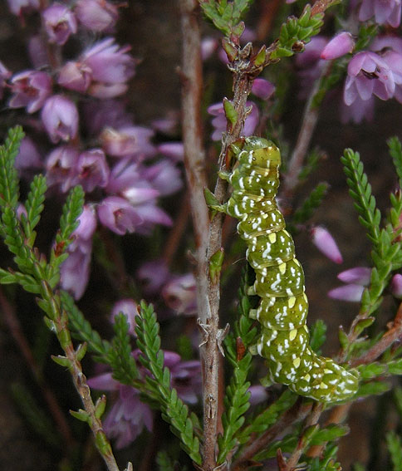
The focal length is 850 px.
What's the depth of the heather bud located at (60, 118) in this frame?
A. 8.0 cm
B. 12.7 cm
C. 20.3 cm
D. 32.4 cm
A
i need the depth for the heather sprig located at (164, 384)
A. 6.8 cm
B. 4.0 cm
A
whats closer to the camera the spot at (128, 169) or the spot at (144, 28)
A. the spot at (144, 28)
B. the spot at (128, 169)
B
Checking: how far is the spot at (192, 169) from my camera right now?
A. 16.8 cm
B. 35.0 cm
C. 8.1 cm
C
